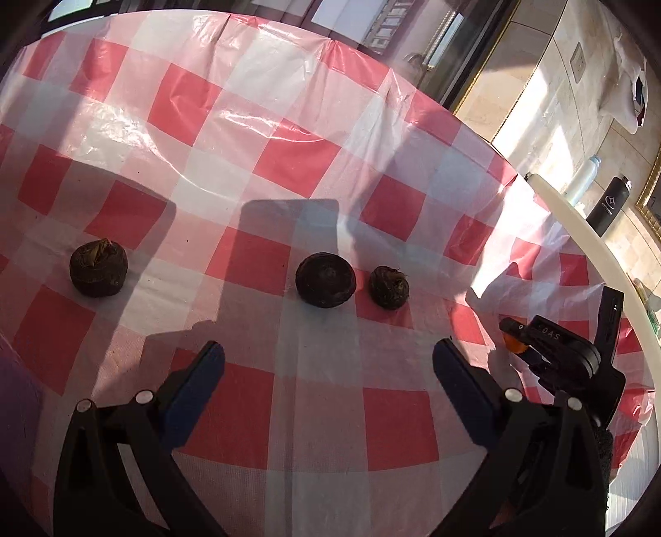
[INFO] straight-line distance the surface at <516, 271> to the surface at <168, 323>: 39 centimeters
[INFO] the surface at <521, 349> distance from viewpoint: 23 centimeters
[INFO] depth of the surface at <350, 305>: 20 centimeters
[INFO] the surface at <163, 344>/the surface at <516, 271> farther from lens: the surface at <516, 271>
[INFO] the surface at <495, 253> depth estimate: 28 centimeters
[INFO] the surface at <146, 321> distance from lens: 12 centimeters
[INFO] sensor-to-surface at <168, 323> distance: 12 centimeters
